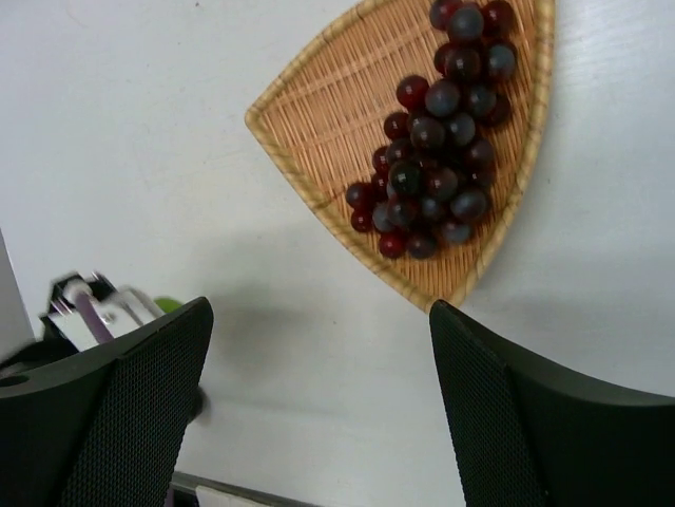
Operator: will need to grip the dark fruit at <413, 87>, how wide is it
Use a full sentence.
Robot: The span of the dark fruit at <413, 87> from edge to edge is 1.7 cm.
